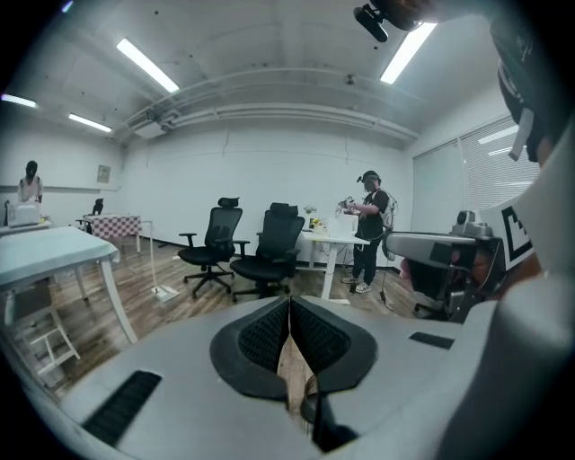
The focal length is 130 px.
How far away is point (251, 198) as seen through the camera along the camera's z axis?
249.6cm

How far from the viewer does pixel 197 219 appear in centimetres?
258.5

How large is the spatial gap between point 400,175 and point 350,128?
141.5 cm

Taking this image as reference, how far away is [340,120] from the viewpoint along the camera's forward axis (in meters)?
1.862

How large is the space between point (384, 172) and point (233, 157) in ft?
10.130

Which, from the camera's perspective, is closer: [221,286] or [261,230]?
[221,286]

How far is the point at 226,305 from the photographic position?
1.182 m

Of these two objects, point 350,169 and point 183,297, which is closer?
point 183,297

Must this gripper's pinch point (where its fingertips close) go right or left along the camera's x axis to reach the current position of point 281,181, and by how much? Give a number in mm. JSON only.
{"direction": "left", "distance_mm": 130}

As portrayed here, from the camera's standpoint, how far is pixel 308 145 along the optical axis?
2.336 metres

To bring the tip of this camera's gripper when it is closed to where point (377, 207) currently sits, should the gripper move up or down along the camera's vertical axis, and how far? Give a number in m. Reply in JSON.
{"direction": "up", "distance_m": 0.316}

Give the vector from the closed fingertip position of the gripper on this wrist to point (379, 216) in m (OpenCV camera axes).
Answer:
(1.103, -0.230, 1.345)

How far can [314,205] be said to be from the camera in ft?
7.983

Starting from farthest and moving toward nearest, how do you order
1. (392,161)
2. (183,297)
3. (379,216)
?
(392,161)
(379,216)
(183,297)

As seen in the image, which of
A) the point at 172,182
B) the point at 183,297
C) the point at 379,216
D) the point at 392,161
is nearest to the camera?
the point at 183,297

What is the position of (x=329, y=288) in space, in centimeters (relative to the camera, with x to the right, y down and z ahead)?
(42.0, 59.8, 128.5)

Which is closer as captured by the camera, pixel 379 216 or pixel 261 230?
pixel 379 216

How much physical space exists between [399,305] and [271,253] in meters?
1.715

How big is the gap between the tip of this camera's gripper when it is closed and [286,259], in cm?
126.4

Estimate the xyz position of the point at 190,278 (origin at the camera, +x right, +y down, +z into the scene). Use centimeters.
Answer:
(-122.7, 59.6, 142.0)

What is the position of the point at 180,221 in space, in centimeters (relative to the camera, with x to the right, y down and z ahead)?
(-247.3, -20.9, 260.6)

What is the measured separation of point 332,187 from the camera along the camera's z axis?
7.793 ft

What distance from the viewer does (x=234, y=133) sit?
237.9 cm

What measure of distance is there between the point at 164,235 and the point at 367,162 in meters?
4.878

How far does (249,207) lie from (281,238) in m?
1.301

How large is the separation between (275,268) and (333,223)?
30.00 inches

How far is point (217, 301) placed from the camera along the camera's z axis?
1223mm
